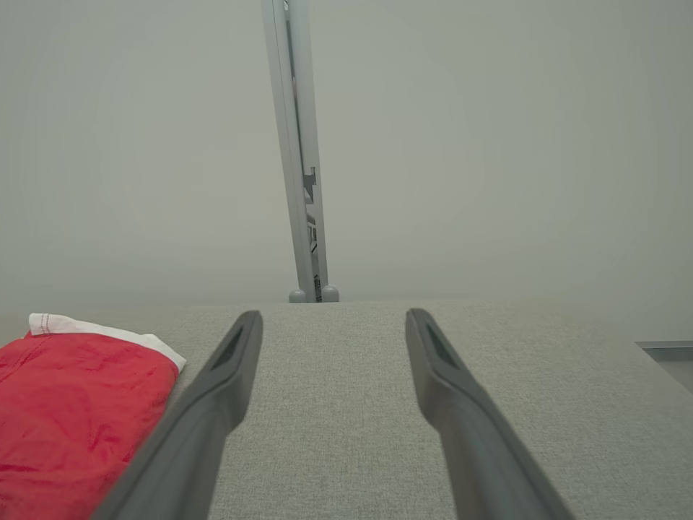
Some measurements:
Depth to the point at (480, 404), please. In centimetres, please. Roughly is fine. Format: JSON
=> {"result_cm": 8}
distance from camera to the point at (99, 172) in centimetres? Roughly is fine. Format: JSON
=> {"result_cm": 70}
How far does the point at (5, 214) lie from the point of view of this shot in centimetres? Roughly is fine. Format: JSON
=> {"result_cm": 73}
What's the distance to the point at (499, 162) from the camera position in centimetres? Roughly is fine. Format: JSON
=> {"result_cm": 70}
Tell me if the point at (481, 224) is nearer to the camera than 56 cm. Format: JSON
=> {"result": false}
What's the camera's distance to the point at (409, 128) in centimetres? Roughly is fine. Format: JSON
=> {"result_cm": 68}
